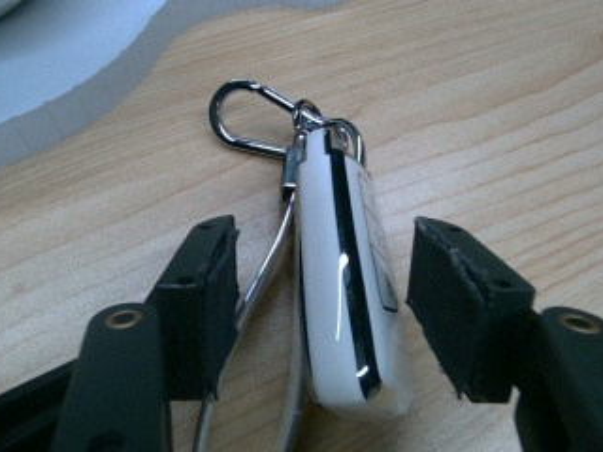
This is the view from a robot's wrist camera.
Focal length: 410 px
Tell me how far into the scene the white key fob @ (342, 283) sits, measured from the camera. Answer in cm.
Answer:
7.7
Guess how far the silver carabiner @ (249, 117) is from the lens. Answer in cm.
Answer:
14.3
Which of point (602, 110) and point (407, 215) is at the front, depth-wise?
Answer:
point (407, 215)
